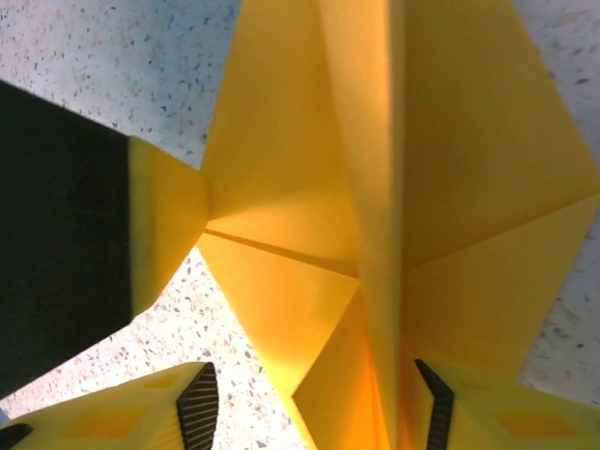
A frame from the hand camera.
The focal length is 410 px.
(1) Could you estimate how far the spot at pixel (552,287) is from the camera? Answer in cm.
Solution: 8.7
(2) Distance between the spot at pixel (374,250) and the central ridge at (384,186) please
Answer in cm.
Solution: 1.6
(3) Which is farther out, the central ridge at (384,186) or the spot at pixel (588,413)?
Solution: central ridge at (384,186)
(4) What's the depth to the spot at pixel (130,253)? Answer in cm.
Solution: 7.6
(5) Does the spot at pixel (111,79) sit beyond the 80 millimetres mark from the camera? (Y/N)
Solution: Y
